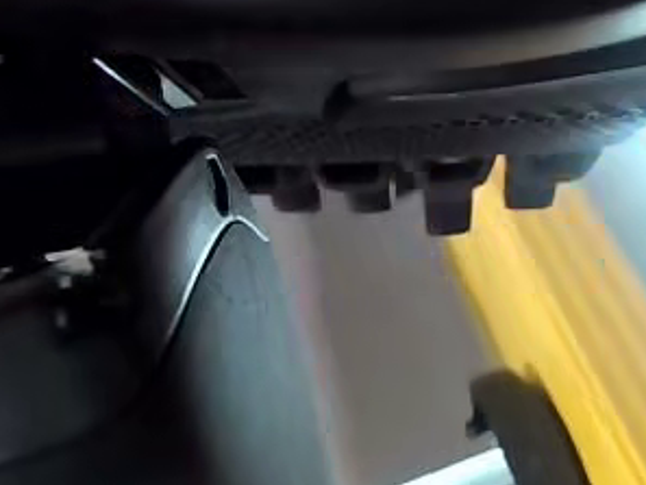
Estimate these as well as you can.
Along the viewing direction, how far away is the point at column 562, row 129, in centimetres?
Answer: 8.2 centimetres.
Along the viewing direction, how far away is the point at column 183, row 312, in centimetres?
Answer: 6.6 centimetres.
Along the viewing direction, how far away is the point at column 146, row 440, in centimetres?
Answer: 6.1 centimetres.
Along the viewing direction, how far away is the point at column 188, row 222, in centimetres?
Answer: 7.0 centimetres.
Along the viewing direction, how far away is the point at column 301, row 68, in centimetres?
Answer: 6.4 centimetres.
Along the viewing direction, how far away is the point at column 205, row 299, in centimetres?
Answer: 7.0 centimetres.
